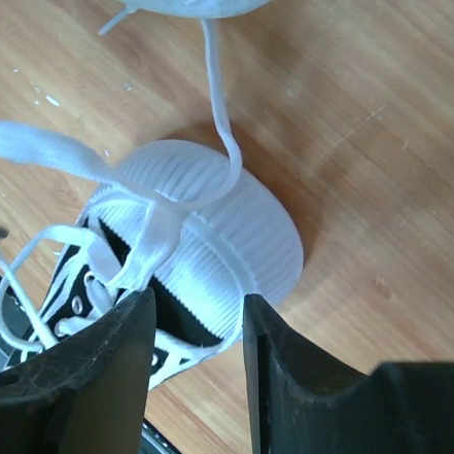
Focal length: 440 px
In the left-right direction, the shoe seen at (181, 231) is displaced from the claw by 0.5 cm to the left.
Measured along the approach axis, the fingertips are short of the shoe seen at (181, 231) by 1.8 cm.
